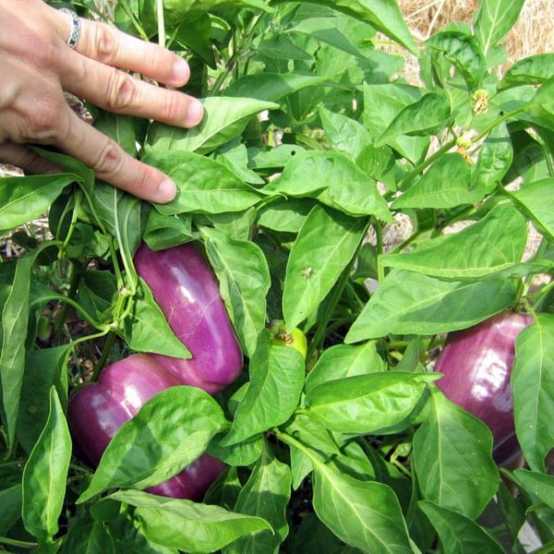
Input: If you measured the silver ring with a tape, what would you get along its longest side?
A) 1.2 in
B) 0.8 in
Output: B)
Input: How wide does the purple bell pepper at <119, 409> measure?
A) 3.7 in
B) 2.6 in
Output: B)
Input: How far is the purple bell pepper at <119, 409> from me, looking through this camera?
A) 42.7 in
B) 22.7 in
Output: B)
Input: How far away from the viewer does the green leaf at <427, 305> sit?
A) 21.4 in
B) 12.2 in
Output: A)
